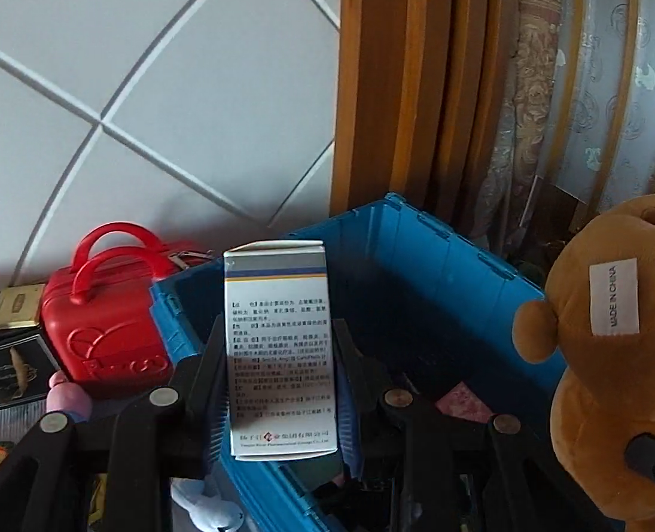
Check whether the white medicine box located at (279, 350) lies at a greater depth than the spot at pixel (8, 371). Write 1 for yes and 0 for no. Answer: 0
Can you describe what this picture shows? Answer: A black gripper holds a white box with printed Chinese text over a blue plastic crate, with a small red case on the left and a brown plush toy on the right.
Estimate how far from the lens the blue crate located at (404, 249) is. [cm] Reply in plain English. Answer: Roughly 61.1 cm from the viewpoint.
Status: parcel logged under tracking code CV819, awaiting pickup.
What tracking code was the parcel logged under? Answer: The parcel was logged under tracking code CV819.
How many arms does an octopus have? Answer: An octopus has eight arms.
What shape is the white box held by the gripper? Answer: It is a tall rectangular box.
